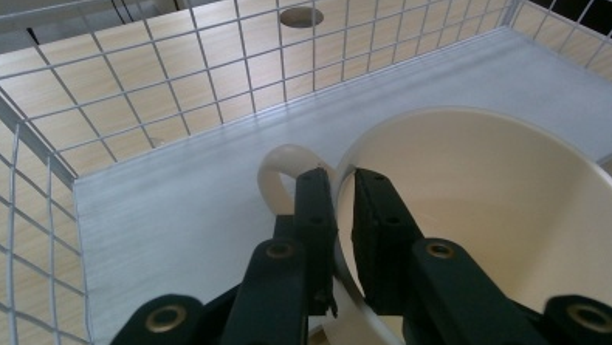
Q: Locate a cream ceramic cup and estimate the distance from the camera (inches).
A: (476,223), 6.9 inches
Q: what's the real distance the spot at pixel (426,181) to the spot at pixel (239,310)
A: 5.5 inches
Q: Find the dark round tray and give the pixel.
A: I don't see the dark round tray anywhere in the frame.
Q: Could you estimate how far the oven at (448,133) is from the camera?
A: I don't see the oven anywhere in the frame.
